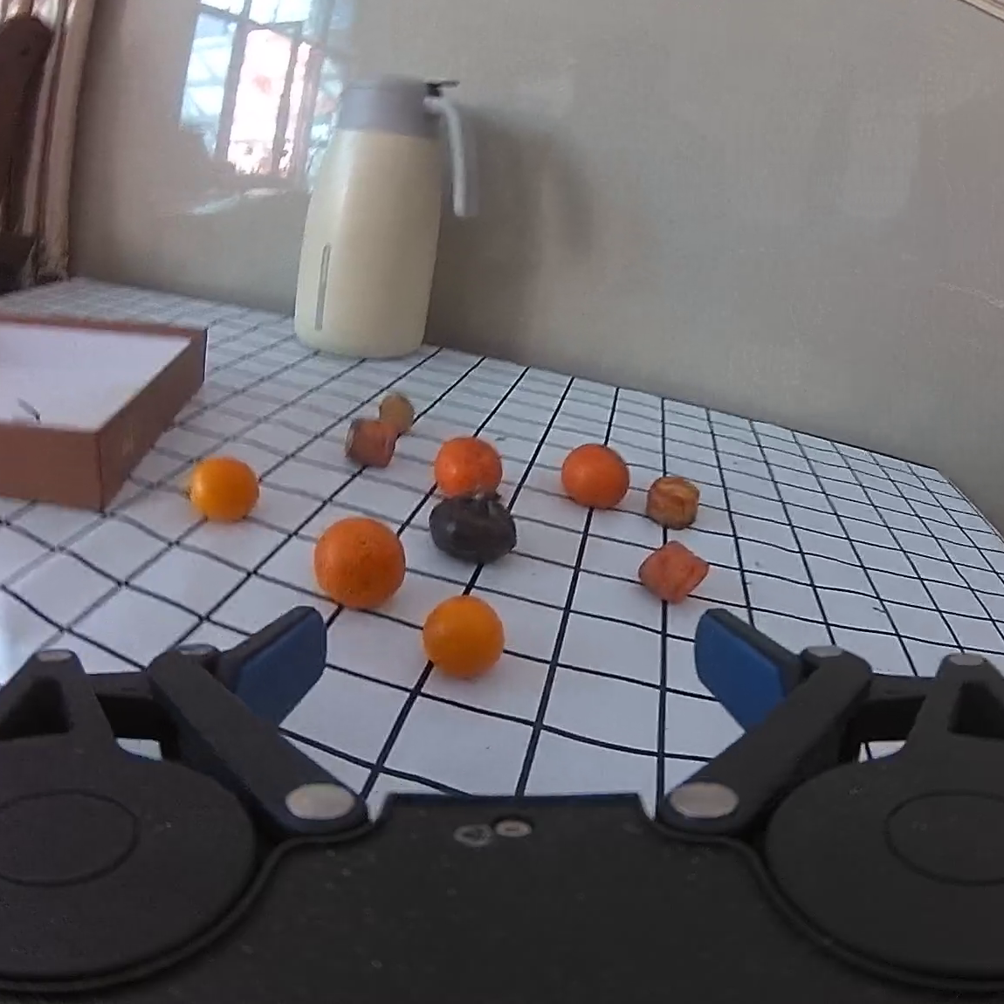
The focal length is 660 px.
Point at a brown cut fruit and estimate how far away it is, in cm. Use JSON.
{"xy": [672, 501], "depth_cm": 40.4}
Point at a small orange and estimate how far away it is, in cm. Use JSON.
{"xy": [357, 560], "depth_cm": 26.5}
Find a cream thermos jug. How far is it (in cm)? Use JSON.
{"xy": [367, 261], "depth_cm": 57.8}
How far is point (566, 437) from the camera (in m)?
0.52
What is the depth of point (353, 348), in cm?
60.9
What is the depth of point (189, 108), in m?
0.70
